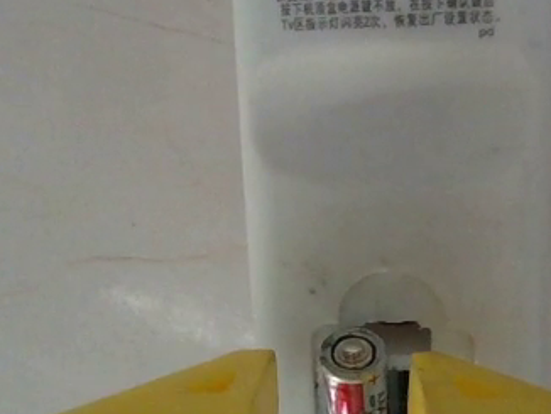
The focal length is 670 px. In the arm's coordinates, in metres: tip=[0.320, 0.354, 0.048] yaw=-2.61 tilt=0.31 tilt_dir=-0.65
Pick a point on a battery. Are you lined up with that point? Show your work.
Battery: at (355, 355)
Going straight down, the gripper lands at: (346, 373)
Error right in the image ≈ 0.001 m
Error up in the image ≈ 0.002 m
Image right, in the arm's axes = (cos(yaw), sin(yaw)) = (cos(-2.61), sin(-2.61)) = (-0.862, -0.507)
Image up, in the arm's axes = (-sin(yaw), cos(yaw)) = (0.507, -0.862)
Move = error right × image right + error up × image up = 0.001 × (-0.862, -0.507) + 0.002 × (0.507, -0.862) = (0.000, -0.002) m
New position = tip + move = (0.320, 0.354) + (0.000, -0.002) = (0.320, 0.352) m
Length of the move = √(0.000² + (-0.002)²) = 0.002 m
Lined up (within 0.02 m)? 0.002 < 0.02, so yes
